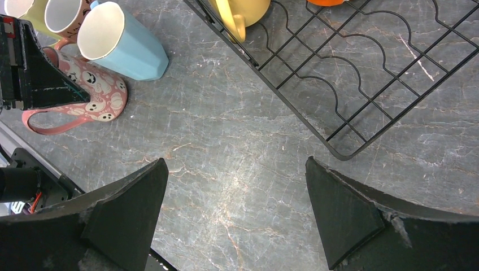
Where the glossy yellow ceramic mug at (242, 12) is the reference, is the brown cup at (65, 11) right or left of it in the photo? left
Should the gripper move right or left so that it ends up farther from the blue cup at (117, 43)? right
